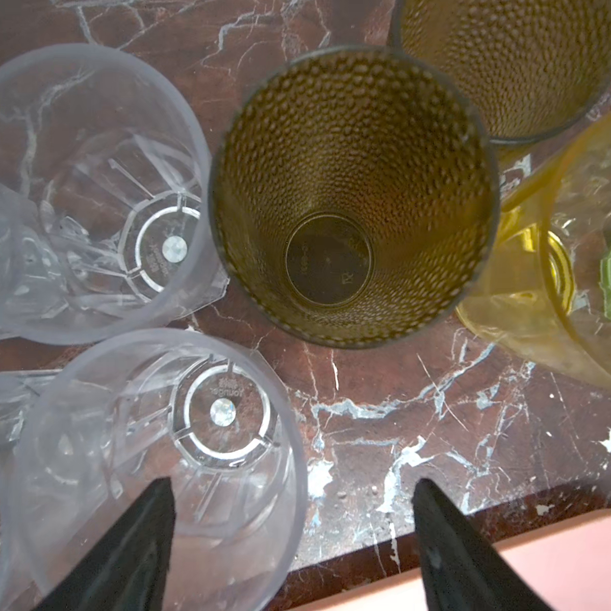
**Question:** If the pink tray at x=610, y=562 were slid straight up to the top edge of the photo, would it still be in the right half?
**Answer:** yes

**Question:** Suppose the pink tray at x=610, y=562 gets bumped rightward in the photo. Does that move it toward the centre?
**Answer:** no

